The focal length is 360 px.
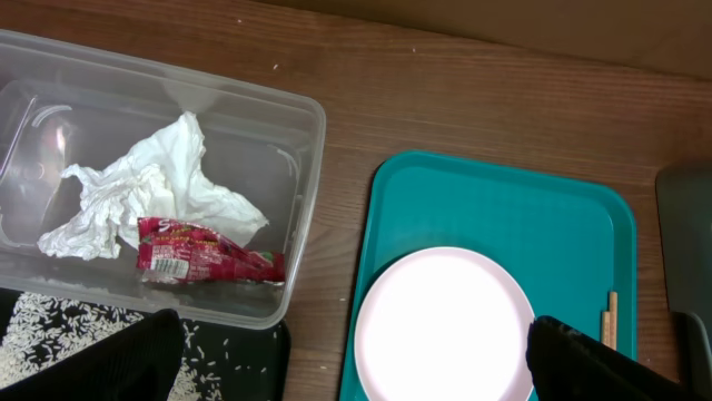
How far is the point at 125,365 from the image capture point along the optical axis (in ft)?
0.24

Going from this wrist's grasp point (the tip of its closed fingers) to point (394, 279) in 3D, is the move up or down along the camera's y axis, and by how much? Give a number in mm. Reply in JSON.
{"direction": "down", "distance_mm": 44}

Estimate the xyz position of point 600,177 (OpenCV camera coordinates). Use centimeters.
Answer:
(29.0, -2.9, 42.7)

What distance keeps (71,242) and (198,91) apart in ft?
0.58

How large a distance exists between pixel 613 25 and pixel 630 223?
220 mm

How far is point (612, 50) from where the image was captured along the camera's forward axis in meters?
0.43

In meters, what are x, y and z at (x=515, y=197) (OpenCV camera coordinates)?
(0.179, -0.005, 0.407)

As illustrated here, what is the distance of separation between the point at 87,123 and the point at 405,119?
334 millimetres

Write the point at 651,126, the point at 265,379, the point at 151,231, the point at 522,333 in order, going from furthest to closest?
1. the point at 651,126
2. the point at 522,333
3. the point at 265,379
4. the point at 151,231

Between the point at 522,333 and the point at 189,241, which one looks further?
the point at 522,333

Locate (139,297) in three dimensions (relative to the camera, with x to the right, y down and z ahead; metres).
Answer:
(-0.197, 0.087, 0.324)

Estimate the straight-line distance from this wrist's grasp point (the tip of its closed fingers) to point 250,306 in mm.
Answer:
271

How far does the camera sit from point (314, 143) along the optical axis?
0.30m

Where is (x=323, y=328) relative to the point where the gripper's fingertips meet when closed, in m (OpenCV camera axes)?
(-0.033, 0.092, 0.266)

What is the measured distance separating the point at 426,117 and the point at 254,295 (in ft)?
0.88

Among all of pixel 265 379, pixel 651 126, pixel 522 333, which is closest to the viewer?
pixel 265 379

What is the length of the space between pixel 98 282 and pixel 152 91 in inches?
7.29

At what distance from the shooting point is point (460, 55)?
1.431 feet

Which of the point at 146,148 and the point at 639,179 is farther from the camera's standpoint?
the point at 639,179

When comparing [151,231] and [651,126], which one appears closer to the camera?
[151,231]

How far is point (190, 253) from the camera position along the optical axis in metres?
0.33

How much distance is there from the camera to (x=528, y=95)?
437 millimetres

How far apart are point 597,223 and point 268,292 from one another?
0.37m

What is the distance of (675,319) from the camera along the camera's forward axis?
1.327ft

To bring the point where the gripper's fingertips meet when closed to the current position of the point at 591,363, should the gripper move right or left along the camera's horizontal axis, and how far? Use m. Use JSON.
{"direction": "right", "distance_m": 0.047}

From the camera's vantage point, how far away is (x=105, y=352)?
0.224ft

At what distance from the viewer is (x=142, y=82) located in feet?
1.03
